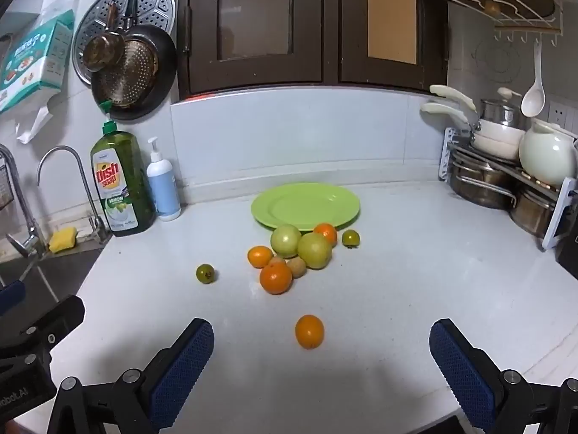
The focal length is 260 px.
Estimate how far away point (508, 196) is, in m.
0.56
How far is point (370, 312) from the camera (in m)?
0.32
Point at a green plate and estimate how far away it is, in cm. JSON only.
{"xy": [305, 205], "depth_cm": 55.8}
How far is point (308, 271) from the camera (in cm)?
38.7
